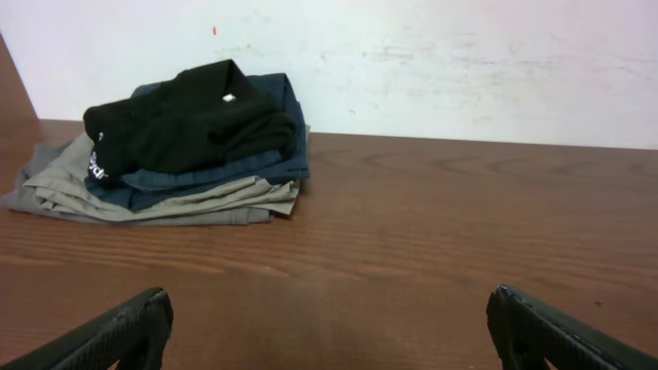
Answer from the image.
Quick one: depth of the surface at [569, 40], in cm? 52.2 centimetres.
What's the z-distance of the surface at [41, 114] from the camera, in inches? 24.5 inches.
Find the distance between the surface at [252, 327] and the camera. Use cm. 27.4 centimetres.
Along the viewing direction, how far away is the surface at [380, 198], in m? 0.441 metres.
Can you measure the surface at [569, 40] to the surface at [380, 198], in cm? 40.4 centimetres.
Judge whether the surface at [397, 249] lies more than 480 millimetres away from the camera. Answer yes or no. No.
